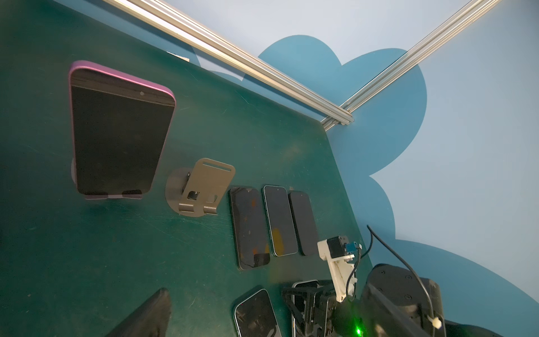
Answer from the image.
Q1. For this frame, decide whether the end effector is aligned with the empty grey stand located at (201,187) to within 4.5 cm. True or false?
A1. False.

Q2. What is the lateral distance, with direction, from the gripper tips to the phone in centimetres?
A2. 13.3 cm left.

Q3. How far ahead, along the approach direction, is the phone from the gripper fingers in centimetres?
A3. 11.2 cm.

Q4. how far away is the empty grey stand from the camera in this shot
Answer in centimetres.
A4. 26.1 cm.

Q5. The phone: does the gripper go up or down in its camera picture to point straight at it?
A5. Up.

